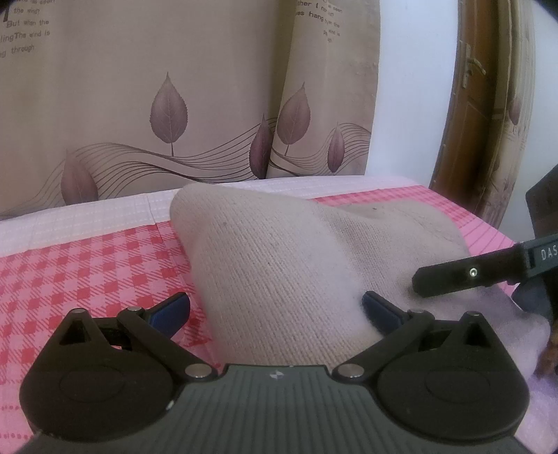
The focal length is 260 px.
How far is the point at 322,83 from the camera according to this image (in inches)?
13.55

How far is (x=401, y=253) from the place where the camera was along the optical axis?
0.533ft

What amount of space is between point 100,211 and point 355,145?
46.5 centimetres

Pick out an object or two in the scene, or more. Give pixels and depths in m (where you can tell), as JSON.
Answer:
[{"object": "pink checked bed cover", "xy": [91, 265], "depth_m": 0.186}, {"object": "leaf-patterned curtain", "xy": [167, 105], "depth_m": 0.290}, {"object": "beige knit garment", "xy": [279, 258]}]

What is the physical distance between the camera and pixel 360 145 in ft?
1.653

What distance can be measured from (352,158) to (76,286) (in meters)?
0.511

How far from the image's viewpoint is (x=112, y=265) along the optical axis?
0.193 meters

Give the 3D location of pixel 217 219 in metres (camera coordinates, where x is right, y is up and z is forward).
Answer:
(-0.034, 0.006, 0.146)

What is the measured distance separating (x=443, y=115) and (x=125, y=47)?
2.757ft

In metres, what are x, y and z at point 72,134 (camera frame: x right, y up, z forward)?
(-0.252, 0.119, 0.232)

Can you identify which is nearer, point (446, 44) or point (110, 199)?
point (110, 199)

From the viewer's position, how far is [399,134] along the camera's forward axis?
1.859 ft

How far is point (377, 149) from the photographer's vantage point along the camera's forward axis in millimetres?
549

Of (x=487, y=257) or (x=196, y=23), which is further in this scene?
(x=196, y=23)

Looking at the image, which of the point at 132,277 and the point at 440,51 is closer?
the point at 132,277

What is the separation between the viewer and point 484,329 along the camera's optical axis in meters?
0.067

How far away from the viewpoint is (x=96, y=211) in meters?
0.265

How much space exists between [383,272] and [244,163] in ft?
0.976
